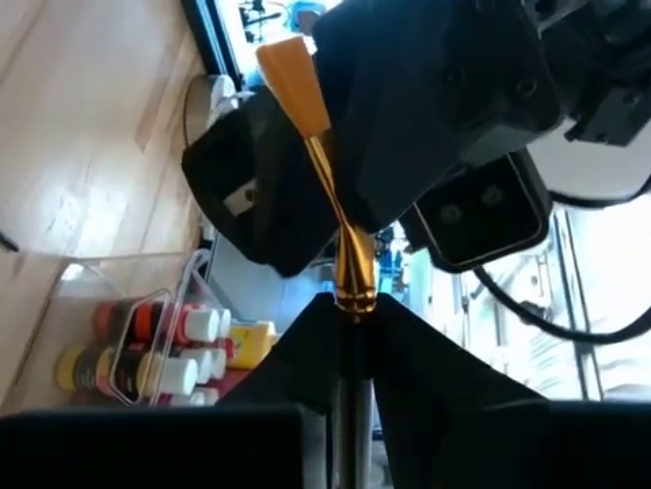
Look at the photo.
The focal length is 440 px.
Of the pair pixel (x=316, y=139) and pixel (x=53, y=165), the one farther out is pixel (x=53, y=165).
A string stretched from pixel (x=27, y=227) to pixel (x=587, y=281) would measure 329.5 centimeters.
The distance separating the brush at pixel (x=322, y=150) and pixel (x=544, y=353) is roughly 390.0 centimeters.
